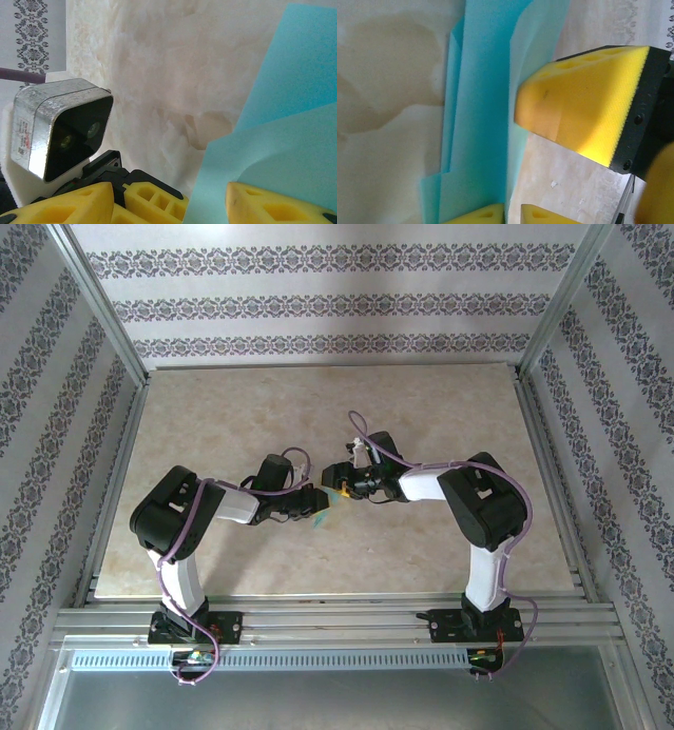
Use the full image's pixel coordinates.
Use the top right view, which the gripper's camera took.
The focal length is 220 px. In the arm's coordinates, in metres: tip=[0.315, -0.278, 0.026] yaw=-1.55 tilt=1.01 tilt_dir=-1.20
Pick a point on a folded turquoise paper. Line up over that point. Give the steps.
Folded turquoise paper: at (478, 111)
Going straight down, the gripper lands at: (490, 206)
Error right in the picture: about -0.013 m
Error up in the picture: about 0.044 m
Picture right, in the arm's axes = (cos(yaw), sin(yaw)) = (cos(-1.55), sin(-1.55)) = (0.021, -1.000)
Picture up, in the arm's axes = (-sin(yaw), cos(yaw)) = (1.000, 0.021)
Move = error right * picture right + error up * picture up = -0.013 * (0.021, -1.000) + 0.044 * (1.000, 0.021) = (0.044, 0.014) m
Target = tip + move = (0.315, -0.278) + (0.044, 0.014) = (0.359, -0.264) m
Distance to move = sqrt(0.044^2 + 0.014^2) = 0.046 m
Lined up before moving (within 0.02 m)? 0.046 >= 0.02, so no
